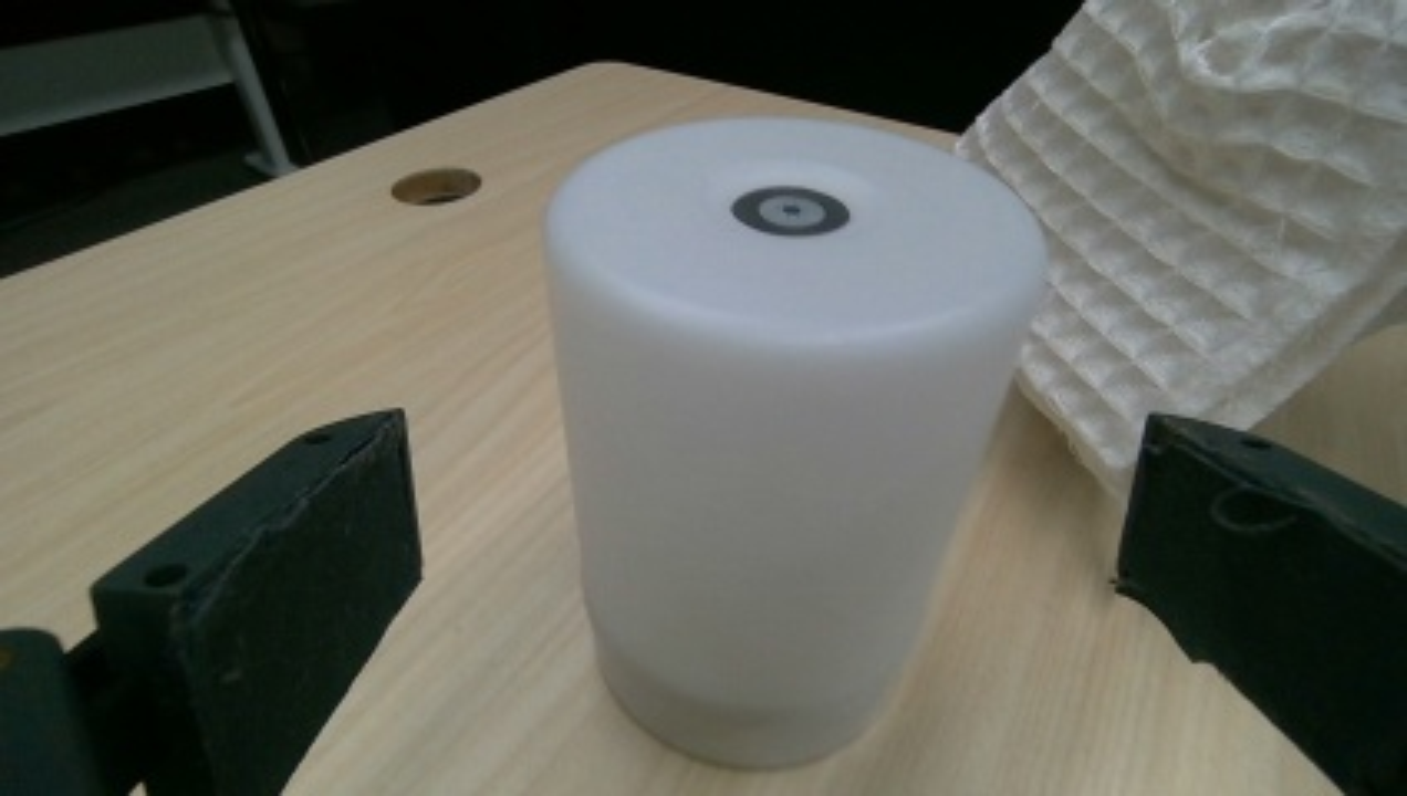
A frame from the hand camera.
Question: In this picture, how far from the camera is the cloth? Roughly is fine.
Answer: 0.17 meters

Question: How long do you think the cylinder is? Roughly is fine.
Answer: 0.14 meters

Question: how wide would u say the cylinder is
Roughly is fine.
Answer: 0.08 meters

